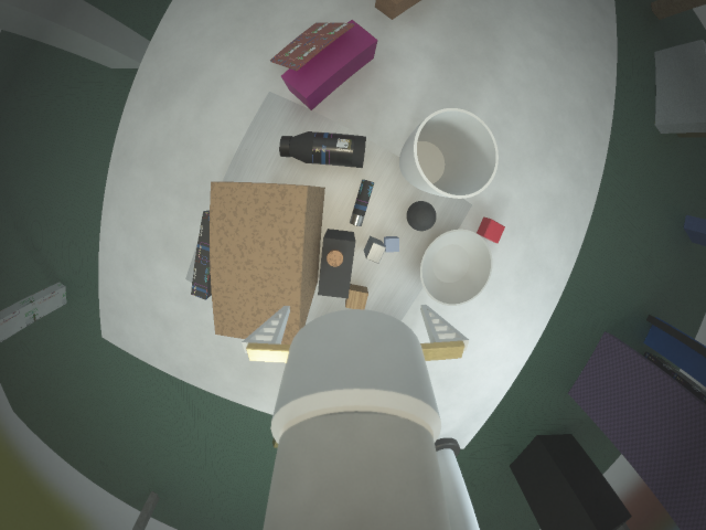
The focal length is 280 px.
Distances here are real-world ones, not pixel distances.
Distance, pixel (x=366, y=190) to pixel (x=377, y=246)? 8.1 cm
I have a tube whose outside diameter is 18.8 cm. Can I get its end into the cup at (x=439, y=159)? No
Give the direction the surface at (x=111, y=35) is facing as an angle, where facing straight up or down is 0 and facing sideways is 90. 90 deg
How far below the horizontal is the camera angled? 75 deg
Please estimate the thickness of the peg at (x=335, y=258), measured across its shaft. 1.9 cm
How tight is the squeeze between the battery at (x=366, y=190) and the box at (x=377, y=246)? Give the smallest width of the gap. 2.0 cm
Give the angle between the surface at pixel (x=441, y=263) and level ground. 0 deg
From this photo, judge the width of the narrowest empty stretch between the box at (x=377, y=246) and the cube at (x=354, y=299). 5.2 cm
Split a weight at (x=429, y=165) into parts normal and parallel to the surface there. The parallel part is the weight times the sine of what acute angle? 0 deg
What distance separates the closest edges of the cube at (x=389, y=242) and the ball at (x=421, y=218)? 2.3 cm
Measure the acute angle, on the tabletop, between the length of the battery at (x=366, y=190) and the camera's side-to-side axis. 74 deg
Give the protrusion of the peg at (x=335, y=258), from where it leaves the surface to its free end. 0.7 cm
